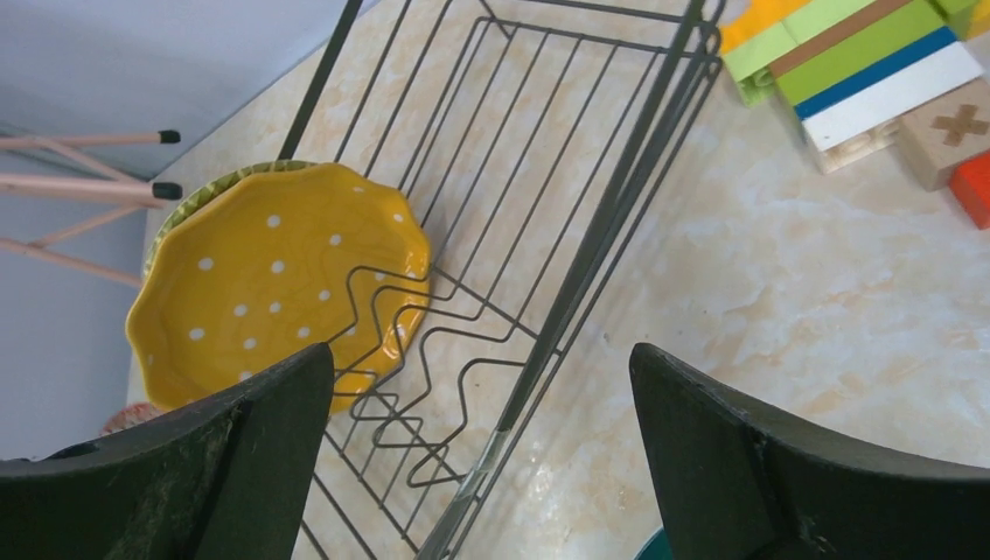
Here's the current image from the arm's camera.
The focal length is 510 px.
Distance the end effector must still advance to come level with the rack at [527, 134] in centimeters? Answer: 25.4
The yellow dotted plate at [259, 286], left or right of the fingertips, and how much in centimeters? Count left as positive. Answer: +14.1
Is the yellow dotted plate at [259, 286] beyond where the jaws end up after a 5 centimetres advance along their pointing direction? Answer: Yes
Compute the lateral displacement of the rack at [527, 134] from the center of the fingertips. Report lengths in centimeters. Positive means left. Answer: -2.9
